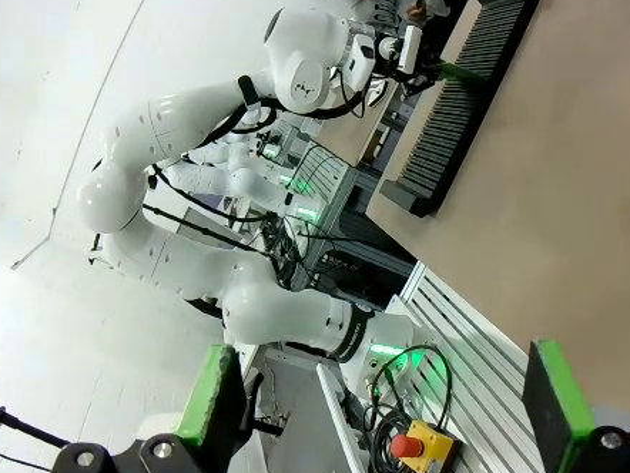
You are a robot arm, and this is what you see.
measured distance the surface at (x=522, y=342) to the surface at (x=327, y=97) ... 21 inches.
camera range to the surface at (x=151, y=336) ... 180 inches.
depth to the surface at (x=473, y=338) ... 34 inches.
